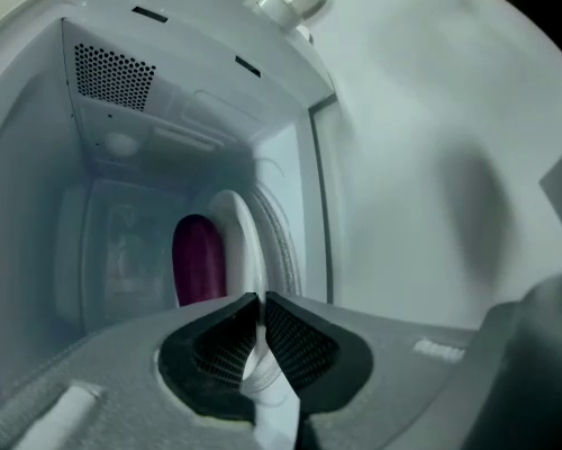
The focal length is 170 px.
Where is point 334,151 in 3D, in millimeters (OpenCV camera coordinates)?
(55, -74, 161)

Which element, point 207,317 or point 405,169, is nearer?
point 207,317

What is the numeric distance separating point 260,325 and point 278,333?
17mm

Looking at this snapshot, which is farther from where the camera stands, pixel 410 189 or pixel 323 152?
pixel 323 152

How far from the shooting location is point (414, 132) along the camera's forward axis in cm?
11.6

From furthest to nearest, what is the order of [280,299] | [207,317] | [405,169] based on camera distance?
[405,169], [280,299], [207,317]

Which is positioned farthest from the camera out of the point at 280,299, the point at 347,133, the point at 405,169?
the point at 347,133

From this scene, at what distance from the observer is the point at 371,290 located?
0.12 m

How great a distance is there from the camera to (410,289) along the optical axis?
106 millimetres

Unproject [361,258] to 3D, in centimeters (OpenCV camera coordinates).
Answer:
(6.7, 2.8, 13.6)

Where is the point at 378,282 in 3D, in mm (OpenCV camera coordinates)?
(76, 46, 123)

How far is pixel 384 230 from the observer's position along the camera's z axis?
0.420 feet

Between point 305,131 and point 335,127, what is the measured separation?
0.04m

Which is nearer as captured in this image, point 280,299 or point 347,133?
point 280,299

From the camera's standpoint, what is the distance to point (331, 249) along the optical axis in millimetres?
156

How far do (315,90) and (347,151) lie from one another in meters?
0.07

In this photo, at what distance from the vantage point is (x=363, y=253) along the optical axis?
0.446ft

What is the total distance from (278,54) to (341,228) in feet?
0.51

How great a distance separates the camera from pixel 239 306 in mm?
95

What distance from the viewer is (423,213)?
0.11 m

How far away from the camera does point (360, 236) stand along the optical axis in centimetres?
14.1

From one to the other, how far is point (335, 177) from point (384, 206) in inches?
2.16

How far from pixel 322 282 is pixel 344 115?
16.6cm
